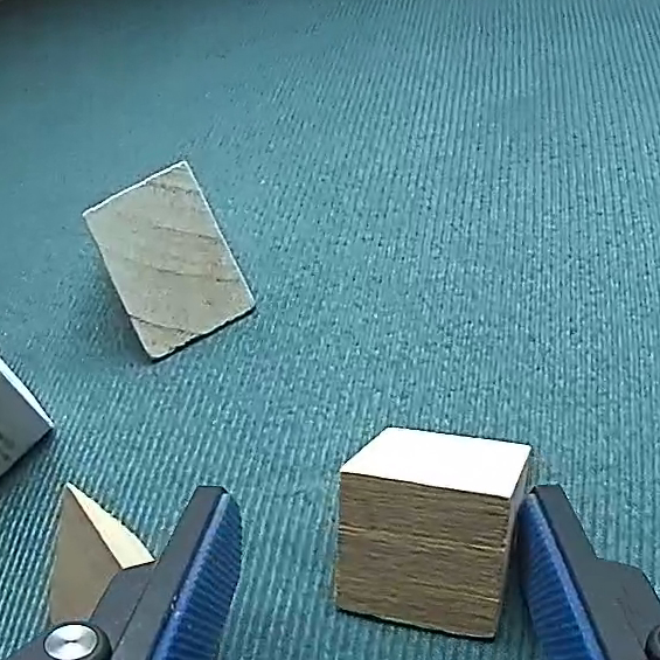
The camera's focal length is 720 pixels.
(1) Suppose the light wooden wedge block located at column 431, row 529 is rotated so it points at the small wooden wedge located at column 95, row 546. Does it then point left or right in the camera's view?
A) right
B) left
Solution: B)
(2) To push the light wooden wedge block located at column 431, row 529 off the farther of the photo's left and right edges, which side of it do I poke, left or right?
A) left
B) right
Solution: B)
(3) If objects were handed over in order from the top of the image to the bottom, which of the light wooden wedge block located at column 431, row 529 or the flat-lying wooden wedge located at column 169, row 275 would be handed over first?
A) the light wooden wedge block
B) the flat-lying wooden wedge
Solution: B)
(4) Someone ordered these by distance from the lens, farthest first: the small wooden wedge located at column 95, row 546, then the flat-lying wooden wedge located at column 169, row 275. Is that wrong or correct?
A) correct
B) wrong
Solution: B)
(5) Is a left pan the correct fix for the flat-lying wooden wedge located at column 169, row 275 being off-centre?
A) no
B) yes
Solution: B)
